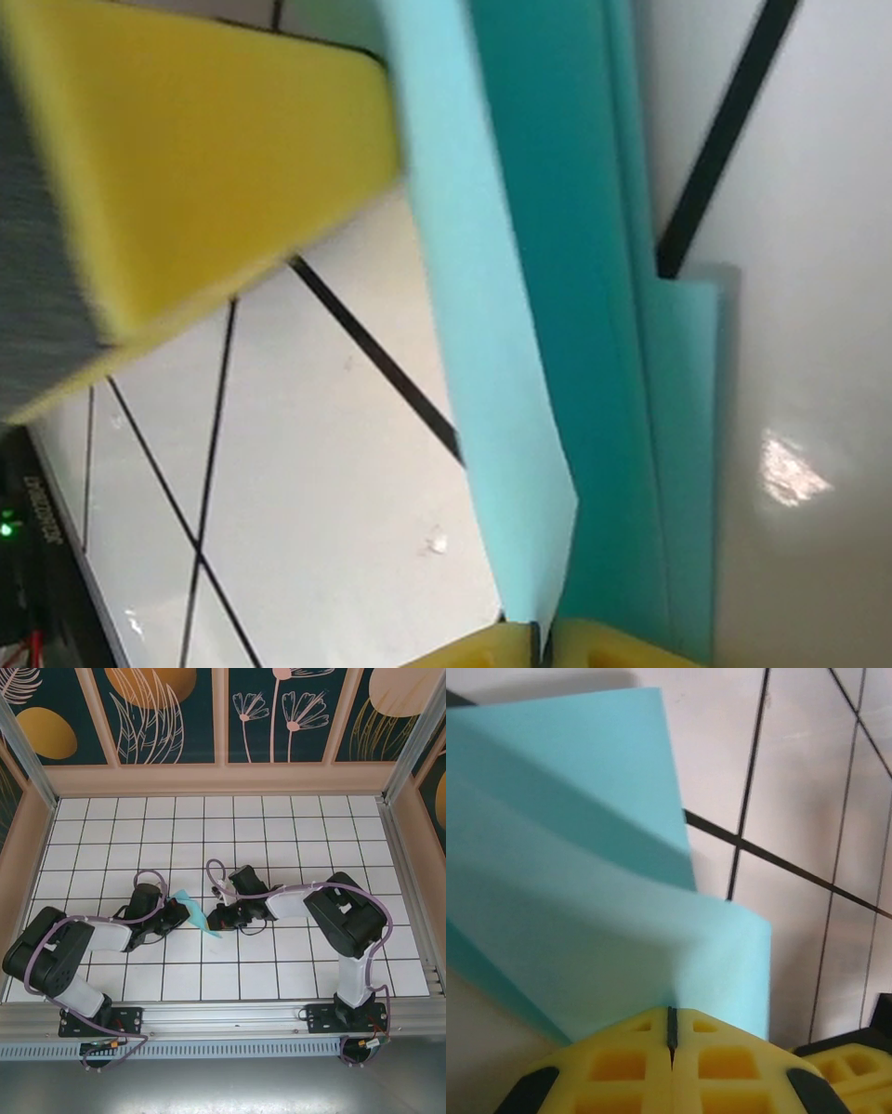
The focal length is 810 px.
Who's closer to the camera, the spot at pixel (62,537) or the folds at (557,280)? The folds at (557,280)
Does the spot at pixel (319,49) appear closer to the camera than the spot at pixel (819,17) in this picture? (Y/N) N
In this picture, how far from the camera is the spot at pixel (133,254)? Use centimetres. Roughly 8.5 centimetres
